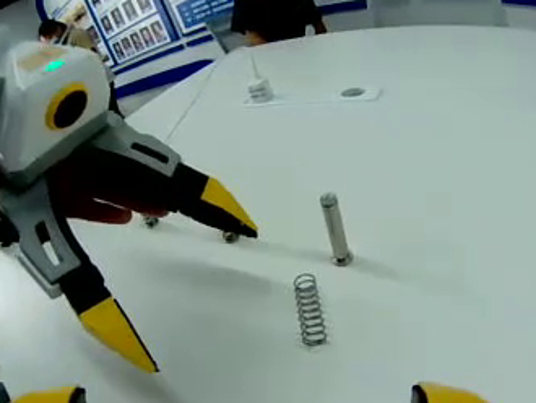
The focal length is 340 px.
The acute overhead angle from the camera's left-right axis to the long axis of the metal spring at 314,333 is 85°.
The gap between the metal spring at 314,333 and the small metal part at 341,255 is 2.0 cm.
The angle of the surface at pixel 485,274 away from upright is 90°.
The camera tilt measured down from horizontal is 33°.
